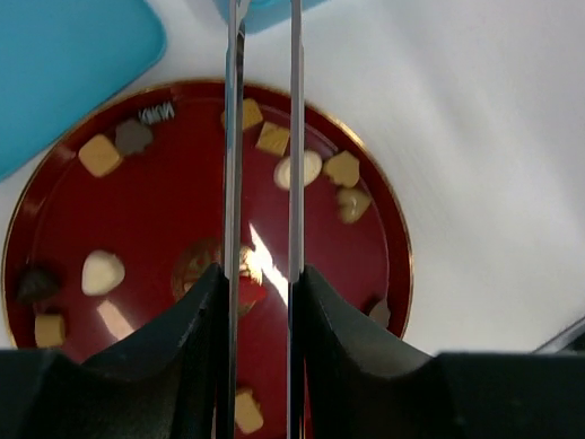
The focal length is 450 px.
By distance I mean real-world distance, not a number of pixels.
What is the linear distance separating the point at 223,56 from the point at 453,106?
0.624ft

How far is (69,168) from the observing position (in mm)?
318

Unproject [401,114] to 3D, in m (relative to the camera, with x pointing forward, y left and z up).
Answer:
(0.362, -0.087, 0.085)

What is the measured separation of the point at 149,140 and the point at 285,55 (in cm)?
12.3

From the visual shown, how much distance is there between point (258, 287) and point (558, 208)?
0.879 feet

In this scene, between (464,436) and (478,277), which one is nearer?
(464,436)

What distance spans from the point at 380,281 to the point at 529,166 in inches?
6.38

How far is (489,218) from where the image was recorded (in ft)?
1.25

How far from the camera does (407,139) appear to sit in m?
0.36

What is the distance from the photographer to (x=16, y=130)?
0.32 meters

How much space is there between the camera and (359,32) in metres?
0.35

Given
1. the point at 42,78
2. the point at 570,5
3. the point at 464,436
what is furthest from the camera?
the point at 570,5

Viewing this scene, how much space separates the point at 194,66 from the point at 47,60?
0.351ft

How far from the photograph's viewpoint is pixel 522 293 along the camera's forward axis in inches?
15.44

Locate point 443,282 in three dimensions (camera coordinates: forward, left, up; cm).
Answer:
(38.0, -12.7, -5.3)

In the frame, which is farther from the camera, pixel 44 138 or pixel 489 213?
pixel 489 213

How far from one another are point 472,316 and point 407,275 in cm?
8.5

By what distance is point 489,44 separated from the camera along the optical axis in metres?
0.37

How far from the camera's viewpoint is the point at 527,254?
15.36 inches

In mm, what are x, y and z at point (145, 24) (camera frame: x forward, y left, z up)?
(323, 110, 145)

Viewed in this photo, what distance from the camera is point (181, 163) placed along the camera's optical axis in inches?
13.16

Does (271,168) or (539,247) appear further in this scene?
(539,247)

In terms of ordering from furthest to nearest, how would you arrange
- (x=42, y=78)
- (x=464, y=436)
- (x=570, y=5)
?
(x=570, y=5)
(x=42, y=78)
(x=464, y=436)
